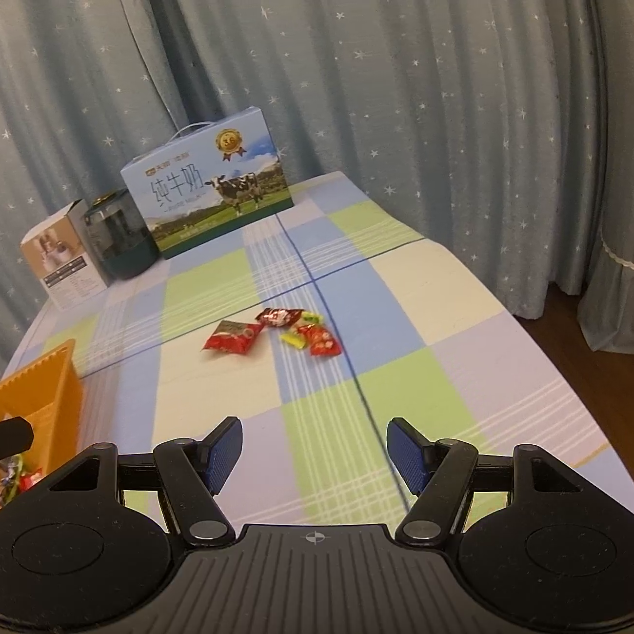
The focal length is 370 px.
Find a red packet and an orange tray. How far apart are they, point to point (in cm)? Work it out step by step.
Red packet: at (235, 337), depth ≈ 39.4 cm
Orange tray: at (43, 392), depth ≈ 43.2 cm
Difference across the image ≈ 33.0 cm
Depth difference = 43.2 - 39.4 = 3.8 cm
Total distance = √(difference across the image² + depth difference²) = √(33.0² + 3.8²) = 33.2 cm
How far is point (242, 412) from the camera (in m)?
0.350
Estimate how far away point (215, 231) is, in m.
0.662
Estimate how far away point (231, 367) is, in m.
0.399
